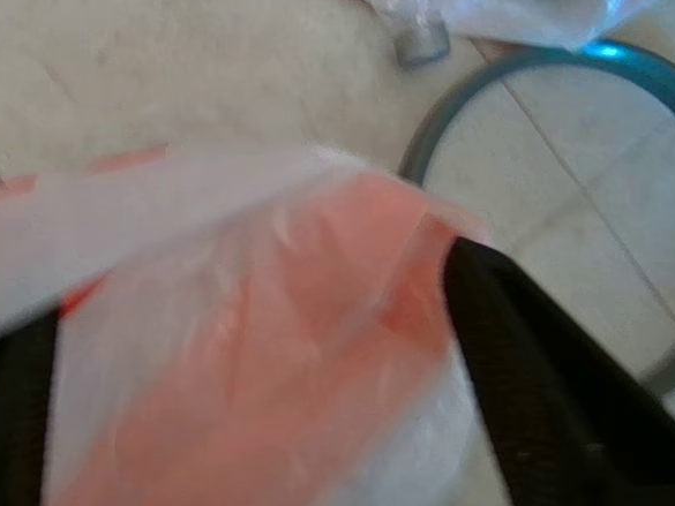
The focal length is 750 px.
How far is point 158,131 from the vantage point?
46.8cm

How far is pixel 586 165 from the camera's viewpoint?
55.7 centimetres

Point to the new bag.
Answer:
[190,364]

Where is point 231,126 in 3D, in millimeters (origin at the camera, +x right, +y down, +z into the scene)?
(-70, -81, 484)

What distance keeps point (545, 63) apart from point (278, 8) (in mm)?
185

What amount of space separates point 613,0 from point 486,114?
9.8 cm

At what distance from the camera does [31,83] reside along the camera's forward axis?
1.462 feet

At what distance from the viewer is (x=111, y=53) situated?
462 millimetres

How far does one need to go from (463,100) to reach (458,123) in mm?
15

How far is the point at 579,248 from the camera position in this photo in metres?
0.552

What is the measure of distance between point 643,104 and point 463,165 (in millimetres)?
138

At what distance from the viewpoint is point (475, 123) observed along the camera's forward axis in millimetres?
535

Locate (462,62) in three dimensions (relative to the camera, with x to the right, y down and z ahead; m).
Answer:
(0.078, -0.125, 0.532)

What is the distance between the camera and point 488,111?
21.18 inches

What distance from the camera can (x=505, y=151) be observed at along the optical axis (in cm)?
54.0
